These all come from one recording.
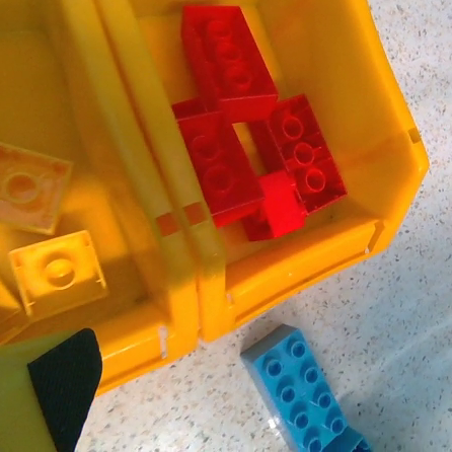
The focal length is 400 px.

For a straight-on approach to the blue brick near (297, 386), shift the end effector 0.6 cm to the right and 10.6 cm down.
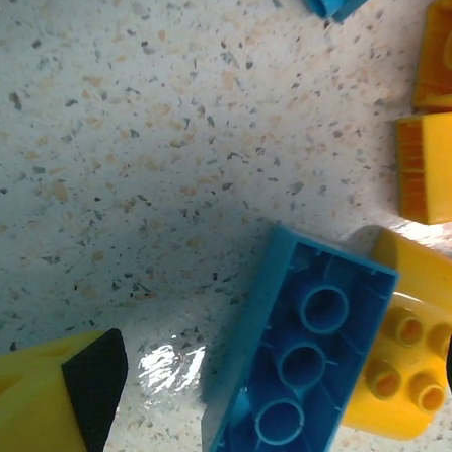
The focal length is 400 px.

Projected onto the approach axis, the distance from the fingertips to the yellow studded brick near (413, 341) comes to 1.6 cm.
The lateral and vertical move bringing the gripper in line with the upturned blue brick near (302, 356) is 0.4 cm to the right and 1.4 cm down.
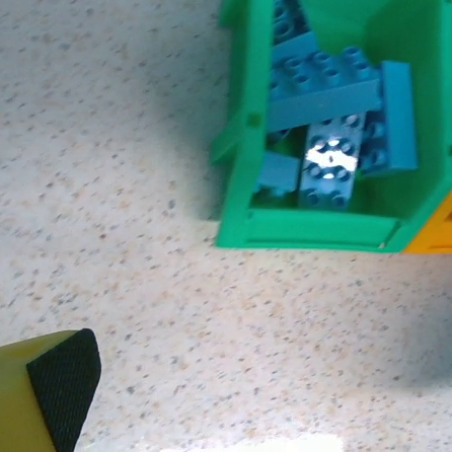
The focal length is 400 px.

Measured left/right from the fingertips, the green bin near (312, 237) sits 1.4 cm to the right.
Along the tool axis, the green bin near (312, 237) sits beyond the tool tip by 12.7 cm.
